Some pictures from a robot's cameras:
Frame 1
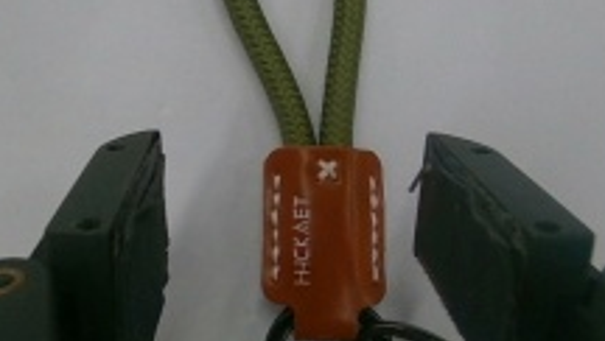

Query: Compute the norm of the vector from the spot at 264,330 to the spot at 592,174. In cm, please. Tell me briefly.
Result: They're about 8.4 centimetres apart.
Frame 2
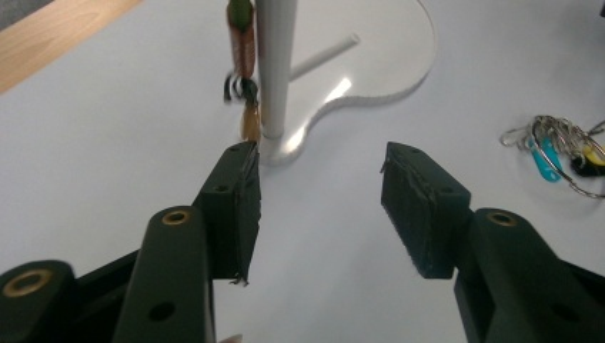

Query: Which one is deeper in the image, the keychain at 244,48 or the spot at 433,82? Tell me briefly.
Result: The spot at 433,82.
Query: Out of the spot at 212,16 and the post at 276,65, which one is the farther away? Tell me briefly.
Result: It would be the spot at 212,16.
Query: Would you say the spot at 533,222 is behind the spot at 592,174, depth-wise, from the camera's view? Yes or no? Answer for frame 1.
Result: no
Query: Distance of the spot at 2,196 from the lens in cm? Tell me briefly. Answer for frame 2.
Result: Depth: 23.6 centimetres.
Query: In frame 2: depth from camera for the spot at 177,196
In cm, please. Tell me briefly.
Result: It's roughly 25.0 centimetres from the lens.
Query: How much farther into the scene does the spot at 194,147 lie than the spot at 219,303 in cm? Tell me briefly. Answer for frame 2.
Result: 3.6 centimetres farther.
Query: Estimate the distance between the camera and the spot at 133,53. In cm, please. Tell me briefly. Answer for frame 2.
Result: The depth is 28.7 centimetres.
